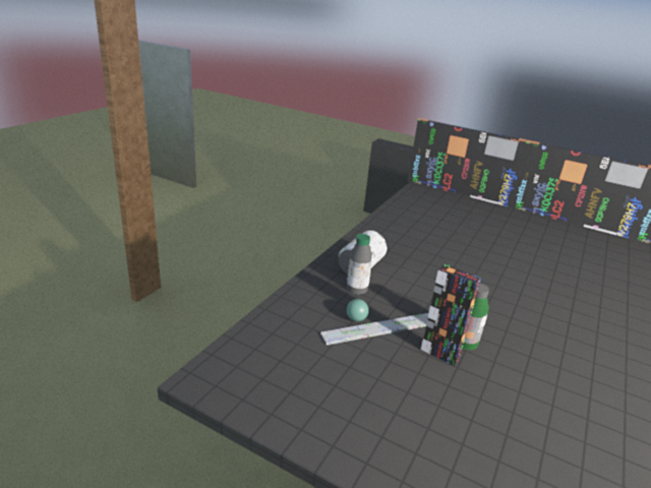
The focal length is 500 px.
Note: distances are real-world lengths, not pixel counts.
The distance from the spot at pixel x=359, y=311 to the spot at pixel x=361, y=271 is 110 millimeters.
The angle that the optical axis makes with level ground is 28°.
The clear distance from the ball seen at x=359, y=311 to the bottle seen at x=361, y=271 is 68 millimeters.
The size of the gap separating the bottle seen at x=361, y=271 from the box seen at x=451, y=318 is 191 millimeters.
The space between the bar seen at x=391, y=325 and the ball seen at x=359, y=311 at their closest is 10 millimeters.
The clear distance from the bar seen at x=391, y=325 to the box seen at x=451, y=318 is 49 millimeters.
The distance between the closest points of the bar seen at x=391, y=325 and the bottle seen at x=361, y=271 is 105 millimeters.
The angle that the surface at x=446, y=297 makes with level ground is 90°.
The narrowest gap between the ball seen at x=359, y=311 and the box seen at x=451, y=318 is 122 millimeters.
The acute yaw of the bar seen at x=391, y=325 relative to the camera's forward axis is 67°.
